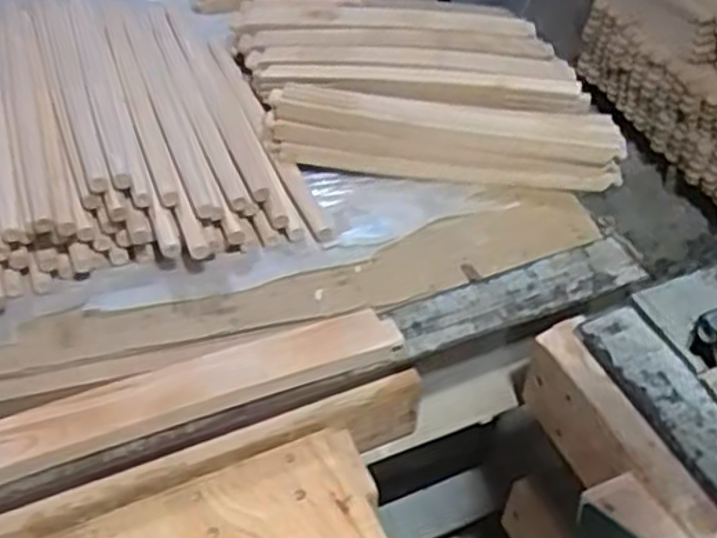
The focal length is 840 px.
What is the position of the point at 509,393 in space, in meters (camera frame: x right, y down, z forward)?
(0.149, 0.123, 0.827)

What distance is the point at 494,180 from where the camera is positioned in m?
0.955

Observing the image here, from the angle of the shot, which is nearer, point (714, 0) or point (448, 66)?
point (448, 66)

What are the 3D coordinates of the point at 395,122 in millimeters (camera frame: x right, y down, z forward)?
(43, -171, 980)

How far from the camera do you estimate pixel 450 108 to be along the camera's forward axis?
0.988 meters

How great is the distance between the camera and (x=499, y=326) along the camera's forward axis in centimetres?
74.6

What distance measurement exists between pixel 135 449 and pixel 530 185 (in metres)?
0.527

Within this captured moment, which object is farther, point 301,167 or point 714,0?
point 714,0

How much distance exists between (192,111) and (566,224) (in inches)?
17.16

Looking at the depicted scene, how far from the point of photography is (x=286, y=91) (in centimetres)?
95.4

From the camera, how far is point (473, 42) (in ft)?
3.423

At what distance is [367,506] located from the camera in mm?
659

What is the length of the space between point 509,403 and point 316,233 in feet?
0.872

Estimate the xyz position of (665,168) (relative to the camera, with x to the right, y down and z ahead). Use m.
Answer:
(0.754, -0.246, 2.064)

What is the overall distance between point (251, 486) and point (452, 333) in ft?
0.708

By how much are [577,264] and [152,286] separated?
41.9cm

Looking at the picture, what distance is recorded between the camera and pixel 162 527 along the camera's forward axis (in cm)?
64.3

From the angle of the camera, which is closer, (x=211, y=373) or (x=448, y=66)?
(x=211, y=373)

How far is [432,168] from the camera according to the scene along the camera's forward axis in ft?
3.152

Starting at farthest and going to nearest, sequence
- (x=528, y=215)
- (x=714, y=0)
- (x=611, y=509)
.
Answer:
1. (x=714, y=0)
2. (x=528, y=215)
3. (x=611, y=509)

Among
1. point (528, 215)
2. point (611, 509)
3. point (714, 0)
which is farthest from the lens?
point (714, 0)

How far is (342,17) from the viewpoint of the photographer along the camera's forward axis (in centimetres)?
106.7

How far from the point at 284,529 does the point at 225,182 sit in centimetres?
38.2
